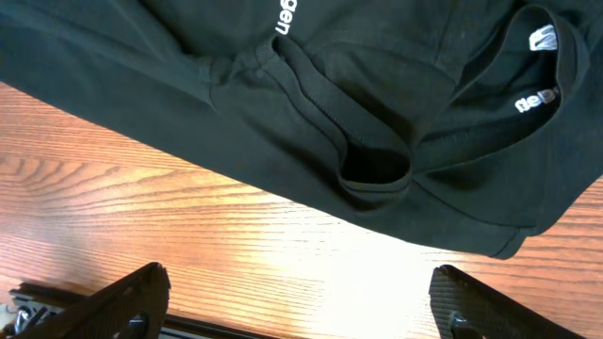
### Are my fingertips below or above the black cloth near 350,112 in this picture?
below

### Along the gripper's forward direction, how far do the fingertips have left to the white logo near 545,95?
11.1 cm

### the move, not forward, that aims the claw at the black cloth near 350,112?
3.5 cm right and 1.9 cm up

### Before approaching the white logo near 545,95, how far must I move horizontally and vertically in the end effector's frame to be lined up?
14.6 cm right and 3.6 cm up

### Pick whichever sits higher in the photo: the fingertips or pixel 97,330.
the fingertips

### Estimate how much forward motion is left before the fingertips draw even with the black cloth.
13.4 cm

